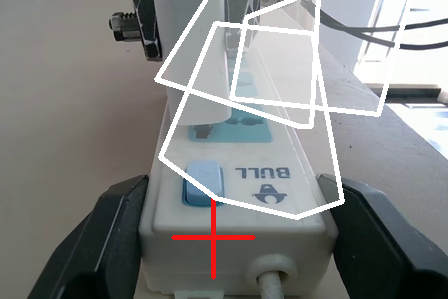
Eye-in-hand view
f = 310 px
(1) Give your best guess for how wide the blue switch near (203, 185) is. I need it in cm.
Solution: 1.2
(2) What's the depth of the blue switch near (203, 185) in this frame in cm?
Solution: 9.3
